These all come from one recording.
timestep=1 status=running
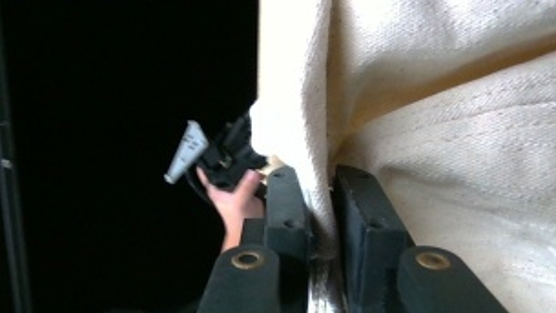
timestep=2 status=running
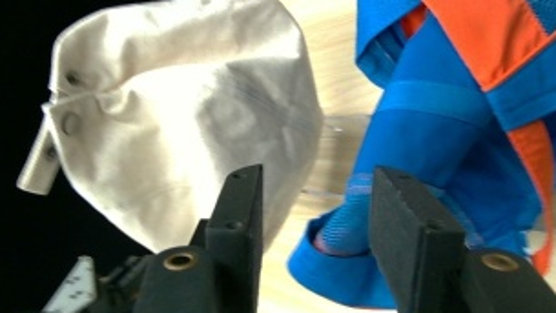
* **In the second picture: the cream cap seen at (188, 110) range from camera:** 23.0 centimeters
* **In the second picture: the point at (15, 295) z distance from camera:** 108.4 centimeters
